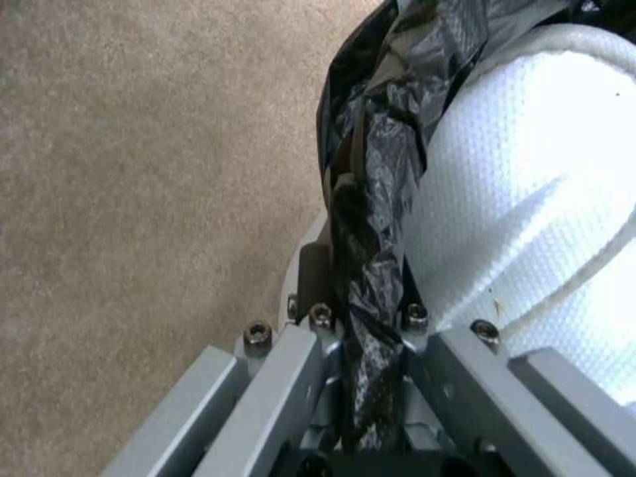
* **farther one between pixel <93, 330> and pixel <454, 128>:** Pixel <93, 330>.
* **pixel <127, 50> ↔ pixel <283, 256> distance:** 229 millimeters.
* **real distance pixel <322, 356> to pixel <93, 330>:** 259 millimeters.
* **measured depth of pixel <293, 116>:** 398 millimeters.
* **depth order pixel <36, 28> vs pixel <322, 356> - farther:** Pixel <36, 28>.
